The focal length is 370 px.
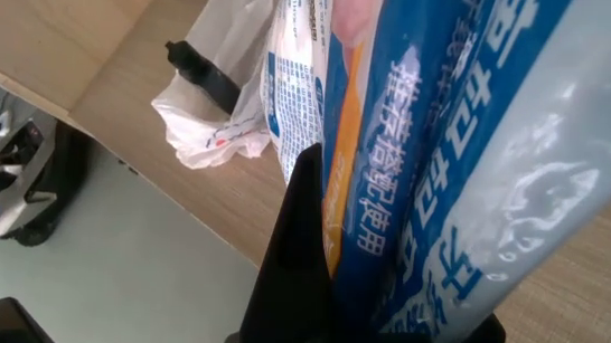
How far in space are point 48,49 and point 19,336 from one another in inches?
19.36

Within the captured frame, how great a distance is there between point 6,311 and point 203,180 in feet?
1.234

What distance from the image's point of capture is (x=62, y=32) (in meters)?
0.679

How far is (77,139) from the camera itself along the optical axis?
171.0cm

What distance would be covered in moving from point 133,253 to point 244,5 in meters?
1.237

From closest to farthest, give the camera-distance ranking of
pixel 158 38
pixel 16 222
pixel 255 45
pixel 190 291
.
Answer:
pixel 255 45 → pixel 158 38 → pixel 190 291 → pixel 16 222

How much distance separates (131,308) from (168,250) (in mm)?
250

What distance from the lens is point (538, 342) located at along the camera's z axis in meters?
0.279

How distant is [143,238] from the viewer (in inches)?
58.62

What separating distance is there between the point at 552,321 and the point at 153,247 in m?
1.426

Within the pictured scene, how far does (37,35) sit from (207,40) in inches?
13.25

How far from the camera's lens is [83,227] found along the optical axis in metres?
1.663

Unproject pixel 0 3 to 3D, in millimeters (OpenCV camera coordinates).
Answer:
(-498, -275, 605)

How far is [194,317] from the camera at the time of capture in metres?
1.234

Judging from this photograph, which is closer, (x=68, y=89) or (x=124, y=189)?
(x=68, y=89)

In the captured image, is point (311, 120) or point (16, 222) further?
point (16, 222)

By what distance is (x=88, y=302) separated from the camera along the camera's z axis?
1457mm

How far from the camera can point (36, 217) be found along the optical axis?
1.656 m

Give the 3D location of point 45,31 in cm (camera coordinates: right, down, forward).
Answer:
(-46.6, -25.1, 66.0)

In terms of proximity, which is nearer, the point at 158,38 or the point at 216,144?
the point at 216,144

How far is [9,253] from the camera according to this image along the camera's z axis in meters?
1.792

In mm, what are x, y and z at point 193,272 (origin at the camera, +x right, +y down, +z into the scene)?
(-407, 366, 1318)

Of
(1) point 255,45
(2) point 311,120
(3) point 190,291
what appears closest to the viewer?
(2) point 311,120
